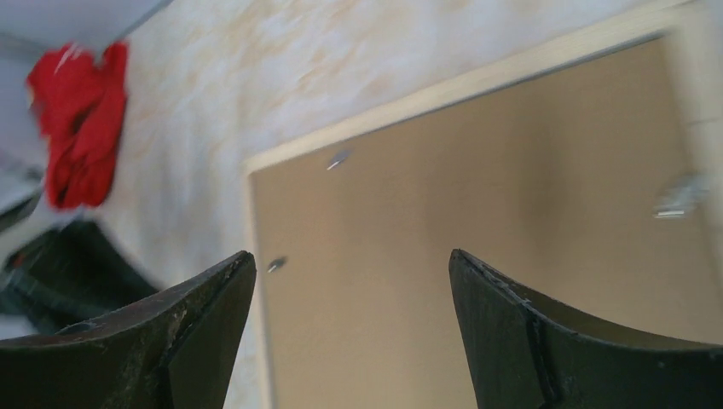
whats closer to the camera point (x=380, y=31) or point (x=92, y=117)
Tell me briefly. Of point (x=380, y=31) and point (x=92, y=117), nearest the camera position is point (x=380, y=31).
whats closer to the camera point (x=146, y=224) or point (x=313, y=210)
Tell me briefly. Of point (x=146, y=224) and point (x=313, y=210), nearest the camera position is point (x=313, y=210).
whats closer to the camera point (x=497, y=210) or point (x=309, y=196)
Tell me briefly. Of point (x=497, y=210) and point (x=309, y=196), nearest the camera position is point (x=497, y=210).
Check whether the distance from the camera to point (x=85, y=240) exceeds 0.2 m. Reply YES or NO. YES
How far does point (x=85, y=240) sit from point (x=313, y=210)? Measure in m. Tell me briefly. Taking depth into account, point (x=313, y=210) and point (x=85, y=240) are 0.200 m apart.
